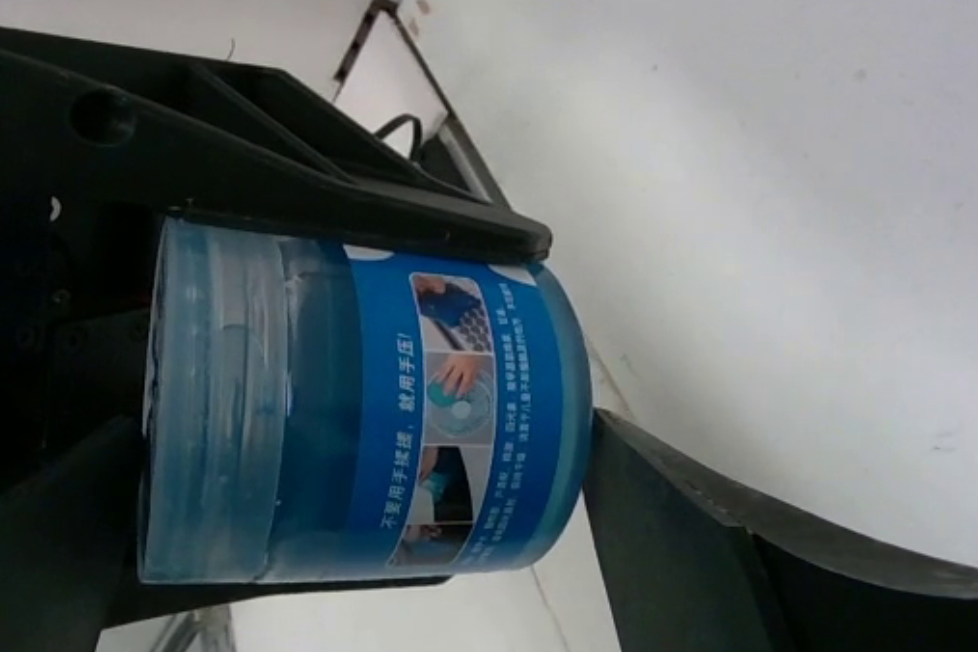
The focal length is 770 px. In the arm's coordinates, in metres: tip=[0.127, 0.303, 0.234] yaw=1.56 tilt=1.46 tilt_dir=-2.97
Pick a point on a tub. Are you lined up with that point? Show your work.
Tub: at (402, 423)
Spot straight below the gripper: (922, 542)
Gap right in the image ≈ 0.029 m, ignoring height (the point only appears left of the landing spot because of the viewpoint)
Gap up in the image ≈ -0.010 m, ignoring height (the point only appears above the landing spot because of the viewpoint)
Image right, in the arm's axes = (cos(yaw), sin(yaw)) = (cos(1.56), sin(1.56)) = (0.011, 1.000)
Image up, in the arm's axes = (-sin(yaw), cos(yaw)) = (-1.000, 0.011)
Move = gap right · image right + gap up · image up = 0.029 · (0.011, 1.000) + (-0.010) · (-1.000, 0.011) = (0.010, 0.029) m
New position = tip + move = (0.127, 0.303) + (0.010, 0.029) = (0.137, 0.332) m
Length of the move = √(0.010² + 0.029²) = 0.031 m
Lined up (within 0.02 m)? 0.031 ≥ 0.02, so no
